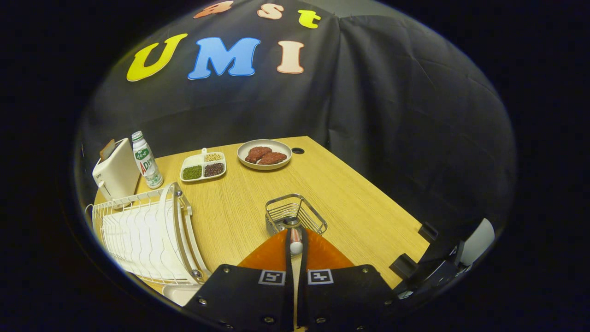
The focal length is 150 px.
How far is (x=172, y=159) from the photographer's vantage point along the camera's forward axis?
0.395 meters

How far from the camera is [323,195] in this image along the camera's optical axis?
37.8 cm

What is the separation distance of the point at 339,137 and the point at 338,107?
0.770 feet

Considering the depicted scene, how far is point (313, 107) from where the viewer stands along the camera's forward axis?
2.808ft

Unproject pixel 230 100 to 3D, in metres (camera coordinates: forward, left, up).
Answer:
(0.582, 0.317, 0.386)

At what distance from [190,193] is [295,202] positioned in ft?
0.861

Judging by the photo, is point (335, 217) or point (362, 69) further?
point (362, 69)

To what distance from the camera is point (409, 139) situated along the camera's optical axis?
0.641 meters

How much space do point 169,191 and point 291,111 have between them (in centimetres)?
75.4

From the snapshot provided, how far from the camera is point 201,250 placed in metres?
0.191

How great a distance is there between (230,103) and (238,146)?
0.934 ft

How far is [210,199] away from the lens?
302mm

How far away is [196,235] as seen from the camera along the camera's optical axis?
213 millimetres

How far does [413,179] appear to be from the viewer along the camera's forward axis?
0.676m

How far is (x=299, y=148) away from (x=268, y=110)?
0.330 metres

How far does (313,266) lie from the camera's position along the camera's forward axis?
0.076m

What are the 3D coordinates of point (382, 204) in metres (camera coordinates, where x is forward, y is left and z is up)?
(0.365, -0.235, -0.104)

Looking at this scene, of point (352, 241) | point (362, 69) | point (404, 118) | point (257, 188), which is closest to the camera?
point (352, 241)

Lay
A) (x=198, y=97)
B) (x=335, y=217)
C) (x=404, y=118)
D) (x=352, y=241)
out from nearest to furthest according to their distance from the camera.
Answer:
1. (x=352, y=241)
2. (x=335, y=217)
3. (x=198, y=97)
4. (x=404, y=118)

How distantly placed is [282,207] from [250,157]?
0.222 metres

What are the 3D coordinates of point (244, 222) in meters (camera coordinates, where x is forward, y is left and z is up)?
(0.270, 0.105, -0.114)

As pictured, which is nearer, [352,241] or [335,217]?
[352,241]

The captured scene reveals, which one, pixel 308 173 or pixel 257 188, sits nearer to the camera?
pixel 257 188
